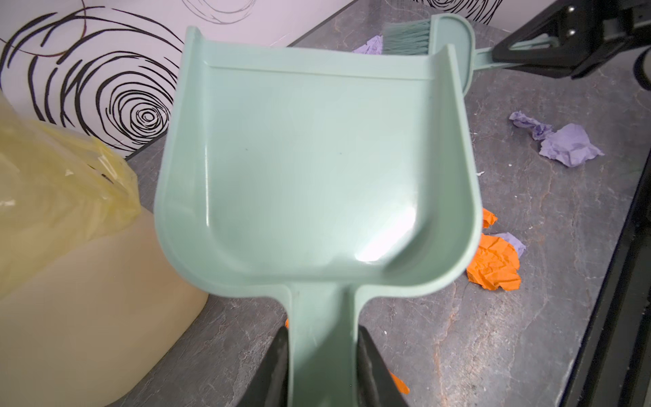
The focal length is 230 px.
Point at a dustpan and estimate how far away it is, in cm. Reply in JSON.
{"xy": [319, 205], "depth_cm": 12.3}
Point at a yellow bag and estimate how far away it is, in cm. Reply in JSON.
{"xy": [68, 185], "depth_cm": 14.5}
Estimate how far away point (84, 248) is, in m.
0.149
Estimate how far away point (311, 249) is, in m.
0.120
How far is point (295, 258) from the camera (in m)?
0.119
